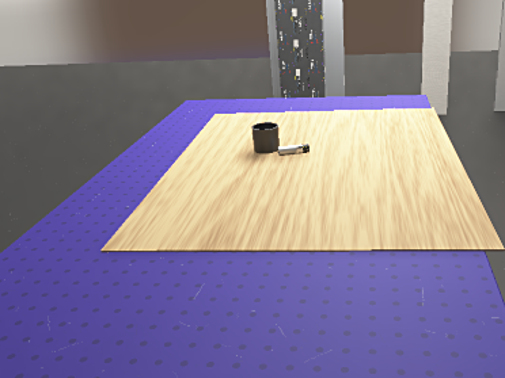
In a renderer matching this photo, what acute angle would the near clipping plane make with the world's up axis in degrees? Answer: 24 deg
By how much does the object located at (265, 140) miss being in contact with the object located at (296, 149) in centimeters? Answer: 1.2 cm
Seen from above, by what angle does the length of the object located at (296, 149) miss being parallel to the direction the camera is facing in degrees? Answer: 86 deg
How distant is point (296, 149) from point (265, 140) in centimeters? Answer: 5.3 cm
